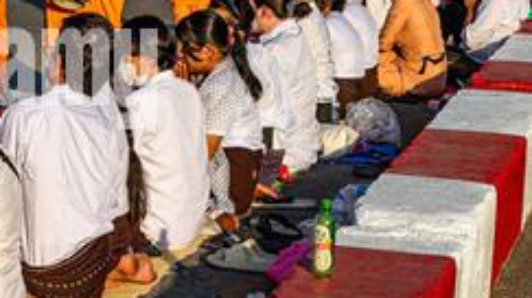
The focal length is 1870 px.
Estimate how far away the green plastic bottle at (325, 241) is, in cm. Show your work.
Opposite edges: (325, 198), (322, 276)
Physical size ≈ 25.2 cm
Size in pixels = √((325 − 322)² + (276 − 198)²) = 78 px
Distance = focal length × physical size ÷ size in pixels = 1870 × 25.2 ÷ 78 = 604.2 cm
